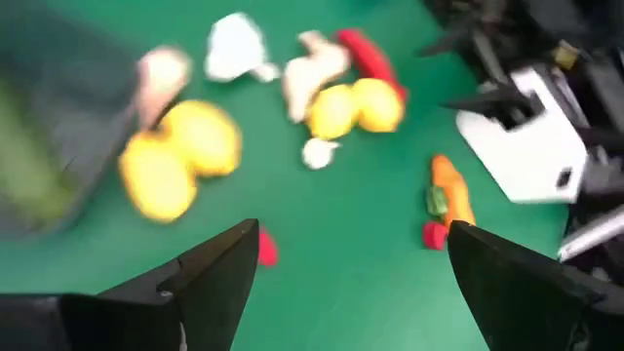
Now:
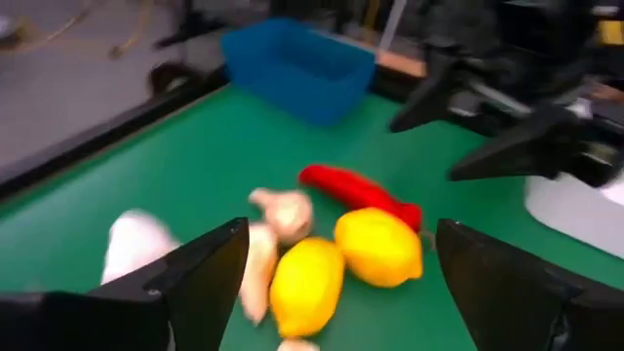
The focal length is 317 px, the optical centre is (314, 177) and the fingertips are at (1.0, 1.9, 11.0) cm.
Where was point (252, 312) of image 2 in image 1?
[293, 115]
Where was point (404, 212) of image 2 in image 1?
[400, 91]
